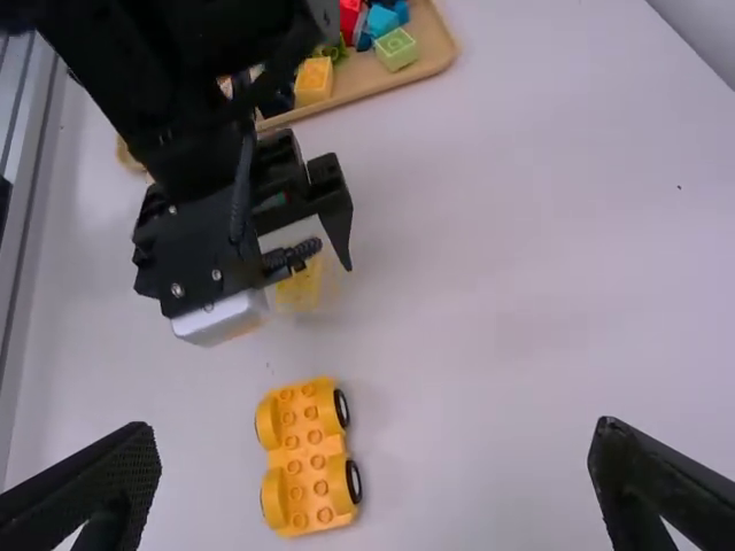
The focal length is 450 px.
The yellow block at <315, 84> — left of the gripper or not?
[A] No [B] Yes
[B] Yes
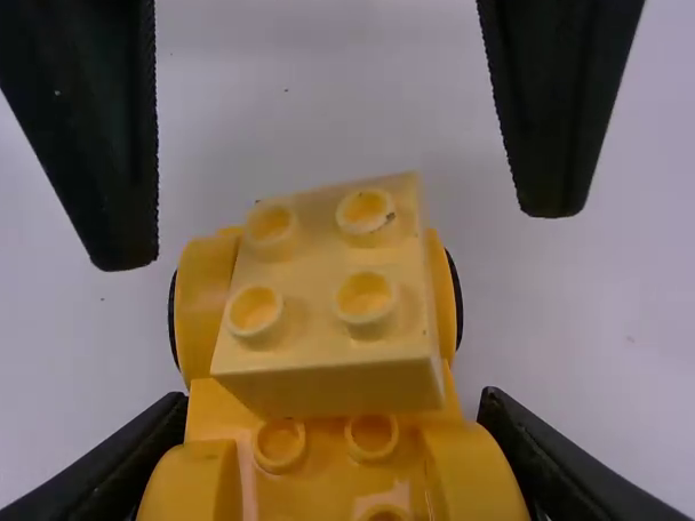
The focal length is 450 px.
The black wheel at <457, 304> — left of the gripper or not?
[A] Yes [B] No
[B] No
